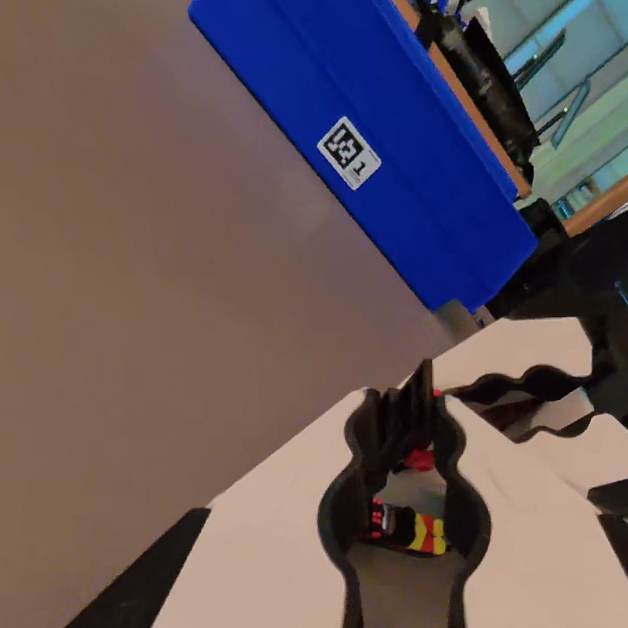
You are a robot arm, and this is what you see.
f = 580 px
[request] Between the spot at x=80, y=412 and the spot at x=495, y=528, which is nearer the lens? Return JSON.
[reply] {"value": "spot at x=495, y=528"}
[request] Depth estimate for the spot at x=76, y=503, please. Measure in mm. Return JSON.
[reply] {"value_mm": 152}
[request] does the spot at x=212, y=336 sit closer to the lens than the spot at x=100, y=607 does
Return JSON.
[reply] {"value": false}
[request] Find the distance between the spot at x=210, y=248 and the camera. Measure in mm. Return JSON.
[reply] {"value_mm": 289}
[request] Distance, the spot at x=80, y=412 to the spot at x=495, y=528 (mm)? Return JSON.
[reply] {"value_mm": 129}
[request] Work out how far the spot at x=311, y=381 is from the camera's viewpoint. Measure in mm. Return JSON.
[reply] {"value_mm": 277}
